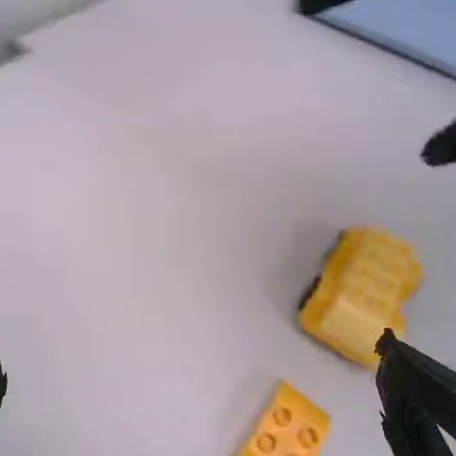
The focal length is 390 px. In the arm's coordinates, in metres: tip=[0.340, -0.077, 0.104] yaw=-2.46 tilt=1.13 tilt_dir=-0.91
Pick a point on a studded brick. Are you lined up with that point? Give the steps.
Studded brick: pixel (289, 429)
Where the gripper would land if it went straight down: (178, 453)
Gap right in the picture ≈ 0.058 m
Gap up in the picture ≈ 0.008 m
Picture right, in the arm's axes = (cos(yaw), sin(yaw)) = (cos(-2.46), sin(-2.46)) = (-0.777, -0.630)
Picture up, in the arm's axes = (-sin(yaw), cos(yaw)) = (0.630, -0.777)
Move = gap right × picture right + gap up × picture up = 0.058 × (-0.777, -0.630) + 0.008 × (0.630, -0.777) = (-0.040, -0.043) m
New position = tip + move = (0.340, -0.077) + (-0.040, -0.043) = (0.300, -0.120) m
Length of the move = √((-0.040)² + (-0.043)²) = 0.059 m
Lined up (within 0.02 m)? 0.059 ≥ 0.02, so no
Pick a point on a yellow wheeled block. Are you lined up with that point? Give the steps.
Yellow wheeled block: pixel (362, 293)
Where the gripper would land if it went straight down: (178, 453)
Gap right in the picture ≈ 0.111 m
Gap up in the picture ≈ 0.080 m
Picture right, in the arm's axes = (cos(yaw), sin(yaw)) = (cos(-2.46), sin(-2.46)) = (-0.777, -0.630)
Picture up, in the arm's axes = (-sin(yaw), cos(yaw)) = (0.630, -0.777)
Move = gap right × picture right + gap up × picture up = 0.111 × (-0.777, -0.630) + 0.080 × (0.630, -0.777) = (-0.036, -0.132) m
New position = tip + move = (0.340, -0.077) + (-0.036, -0.132) = (0.304, -0.209) m
Length of the move = √((-0.036)² + (-0.132)²) = 0.137 m
Lined up (within 0.02 m)? 0.137 ≥ 0.02, so no
